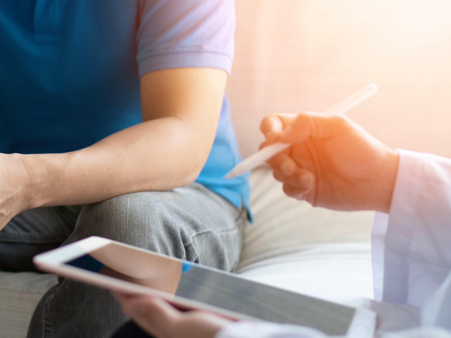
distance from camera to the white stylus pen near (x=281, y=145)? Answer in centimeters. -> 51.6 cm
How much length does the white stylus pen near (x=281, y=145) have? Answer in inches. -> 6.3 in
